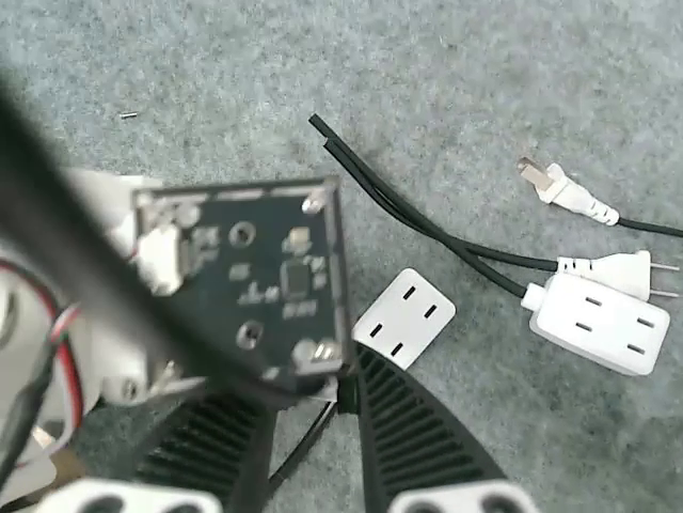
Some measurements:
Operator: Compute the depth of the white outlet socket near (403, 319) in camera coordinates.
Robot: Approximately 22.8 cm.
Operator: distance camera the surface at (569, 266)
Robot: Approximately 22.5 cm.
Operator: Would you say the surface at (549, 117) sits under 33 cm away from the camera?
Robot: Yes.
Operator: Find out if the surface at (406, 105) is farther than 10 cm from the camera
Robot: Yes.
